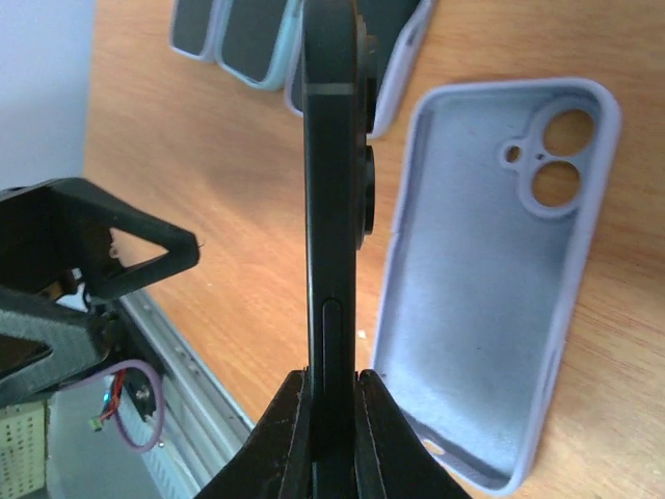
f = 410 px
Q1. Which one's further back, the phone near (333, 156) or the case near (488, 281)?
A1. The case.

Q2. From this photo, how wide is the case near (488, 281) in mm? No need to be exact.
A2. About 79 mm.

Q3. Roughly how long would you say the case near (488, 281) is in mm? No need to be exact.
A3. About 153 mm.

